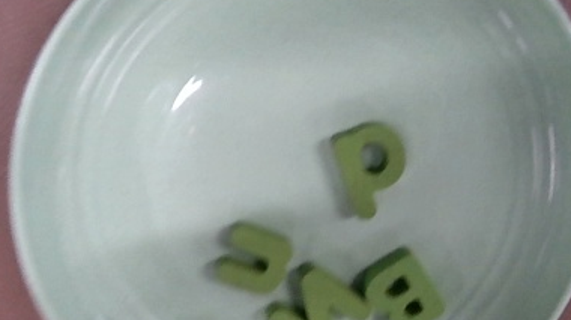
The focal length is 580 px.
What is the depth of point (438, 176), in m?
0.221
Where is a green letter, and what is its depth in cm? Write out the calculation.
Pixel: (371, 156)
Endpoints: (343, 178), (405, 158)
Size in the image = sqrt((405 - 343)^2 + (178 - 158)^2) = 65 px
True size ≈ 2.4 cm
Distance = focal length * true size / size in the image = 580 * 2.4 / 65 = 21.4 cm
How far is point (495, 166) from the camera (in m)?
0.222
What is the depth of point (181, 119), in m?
0.203
